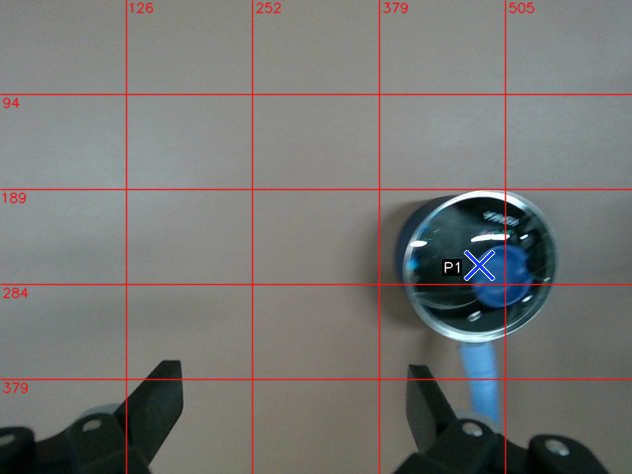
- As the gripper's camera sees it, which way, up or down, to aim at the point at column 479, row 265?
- up
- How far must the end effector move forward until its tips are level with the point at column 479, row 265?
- approx. 8.9 in
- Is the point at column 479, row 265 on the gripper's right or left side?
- right
